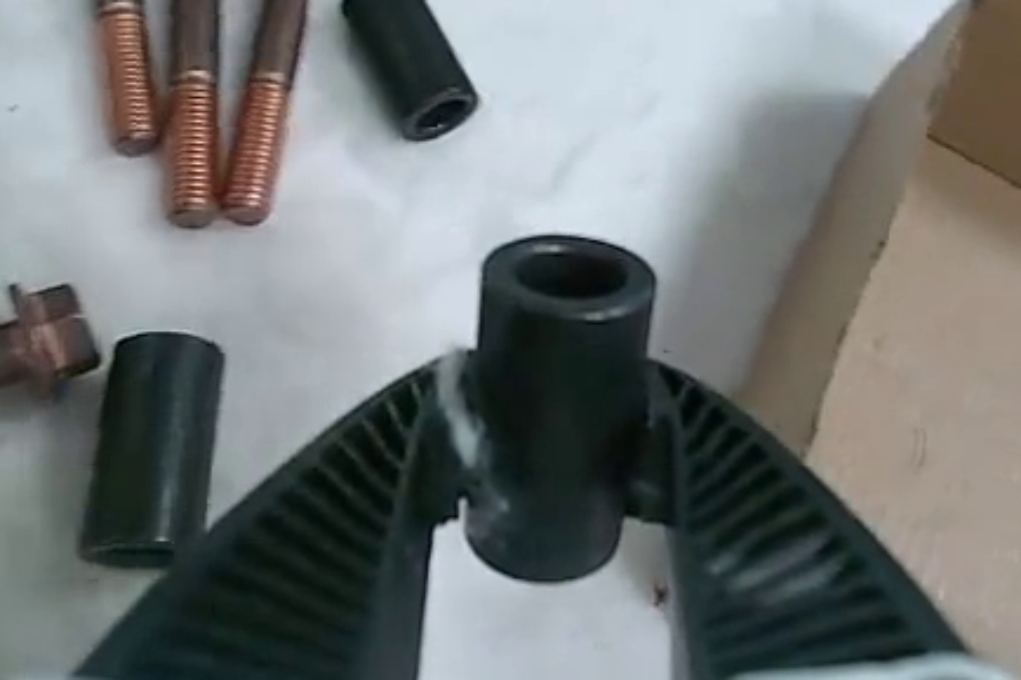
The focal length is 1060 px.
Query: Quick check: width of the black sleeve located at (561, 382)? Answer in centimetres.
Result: 2.4 centimetres.
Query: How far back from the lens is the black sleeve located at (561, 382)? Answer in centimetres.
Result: 11.8 centimetres.
